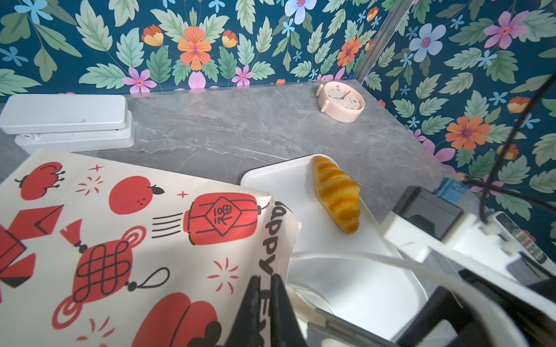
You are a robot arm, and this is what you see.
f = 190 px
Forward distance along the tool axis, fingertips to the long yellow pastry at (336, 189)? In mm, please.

approximately 226 mm

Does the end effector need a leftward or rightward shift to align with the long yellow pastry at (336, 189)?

right

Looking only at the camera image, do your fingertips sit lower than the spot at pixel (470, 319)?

no

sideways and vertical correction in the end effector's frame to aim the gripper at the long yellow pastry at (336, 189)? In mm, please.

124 mm right, 83 mm down

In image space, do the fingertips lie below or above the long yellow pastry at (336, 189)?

below

